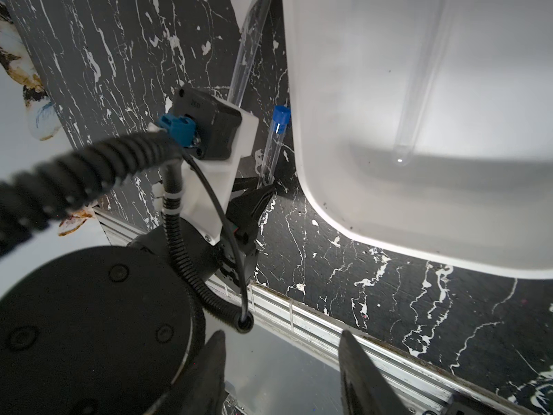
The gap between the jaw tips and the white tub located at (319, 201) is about 9 cm.
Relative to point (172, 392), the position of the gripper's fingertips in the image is higher.
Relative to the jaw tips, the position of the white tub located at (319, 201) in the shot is higher.
